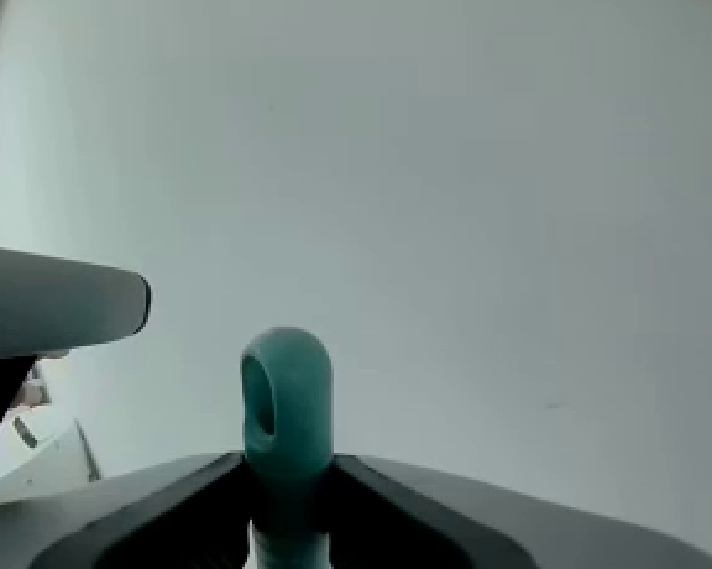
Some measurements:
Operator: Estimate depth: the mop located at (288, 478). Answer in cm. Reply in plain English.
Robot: The scene depth at the mop located at (288, 478) is 9.8 centimetres.
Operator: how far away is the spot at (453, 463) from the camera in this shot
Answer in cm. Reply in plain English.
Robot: Measured from the camera, the spot at (453, 463) is 30.9 centimetres away.
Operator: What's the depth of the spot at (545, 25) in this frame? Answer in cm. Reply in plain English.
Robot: The spot at (545, 25) has a depth from the camera of 19.7 centimetres.
